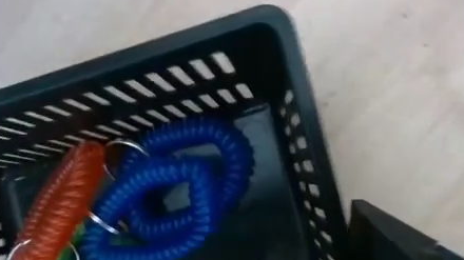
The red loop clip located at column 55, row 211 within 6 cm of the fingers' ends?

Nope.

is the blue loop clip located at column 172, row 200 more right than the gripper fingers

Nope.

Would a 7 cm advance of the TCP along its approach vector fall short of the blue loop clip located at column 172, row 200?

Nope.

